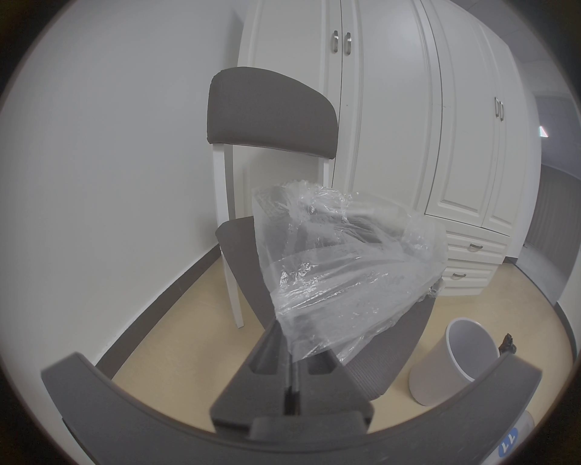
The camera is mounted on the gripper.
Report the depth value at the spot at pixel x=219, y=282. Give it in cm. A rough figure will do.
about 74 centimetres
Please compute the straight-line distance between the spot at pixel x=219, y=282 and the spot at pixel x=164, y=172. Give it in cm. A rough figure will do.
about 56 centimetres
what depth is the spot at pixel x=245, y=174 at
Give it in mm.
about 590 millimetres
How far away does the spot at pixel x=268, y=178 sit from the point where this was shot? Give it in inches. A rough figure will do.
about 23 inches
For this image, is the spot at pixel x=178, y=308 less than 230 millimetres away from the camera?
no
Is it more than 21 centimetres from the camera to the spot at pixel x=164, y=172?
yes
